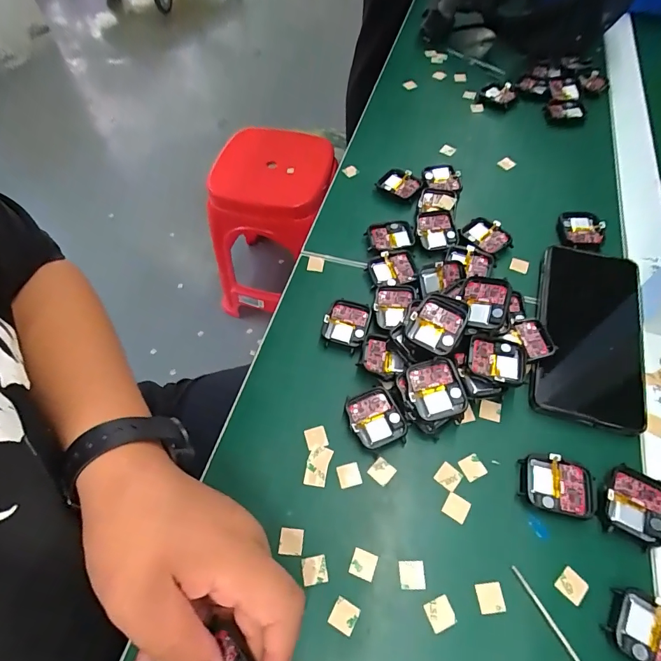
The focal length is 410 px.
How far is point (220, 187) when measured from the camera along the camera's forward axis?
1057mm

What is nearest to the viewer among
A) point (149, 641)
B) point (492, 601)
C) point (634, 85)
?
point (149, 641)

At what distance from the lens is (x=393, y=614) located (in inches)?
9.80

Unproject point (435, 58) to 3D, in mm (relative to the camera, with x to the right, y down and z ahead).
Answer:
(152, -394, 591)

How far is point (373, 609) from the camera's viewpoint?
25.0 centimetres

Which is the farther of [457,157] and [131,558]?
[457,157]

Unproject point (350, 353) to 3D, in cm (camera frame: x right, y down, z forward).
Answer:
(1.7, 2.0, 34.3)

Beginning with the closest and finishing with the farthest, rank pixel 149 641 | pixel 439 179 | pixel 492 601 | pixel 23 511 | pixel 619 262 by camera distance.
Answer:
pixel 149 641 → pixel 23 511 → pixel 492 601 → pixel 619 262 → pixel 439 179

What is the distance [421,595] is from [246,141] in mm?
987

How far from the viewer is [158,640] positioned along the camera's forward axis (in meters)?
0.193

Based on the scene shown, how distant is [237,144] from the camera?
3.279 ft

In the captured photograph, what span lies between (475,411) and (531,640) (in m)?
0.139

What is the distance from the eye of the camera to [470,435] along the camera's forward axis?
1.001ft

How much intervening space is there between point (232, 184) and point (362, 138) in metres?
0.359

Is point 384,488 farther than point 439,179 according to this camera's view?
No

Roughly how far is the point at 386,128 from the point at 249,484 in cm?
70.4

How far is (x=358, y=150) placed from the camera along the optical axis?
0.931 meters

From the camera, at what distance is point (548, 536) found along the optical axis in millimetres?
266

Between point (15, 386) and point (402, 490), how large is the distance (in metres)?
0.246

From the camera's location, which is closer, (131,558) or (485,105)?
(131,558)

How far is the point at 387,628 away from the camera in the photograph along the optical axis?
245mm

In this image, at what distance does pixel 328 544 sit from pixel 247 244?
1178 millimetres

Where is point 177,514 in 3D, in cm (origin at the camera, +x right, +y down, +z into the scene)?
(-8.0, 9.7, 21.4)
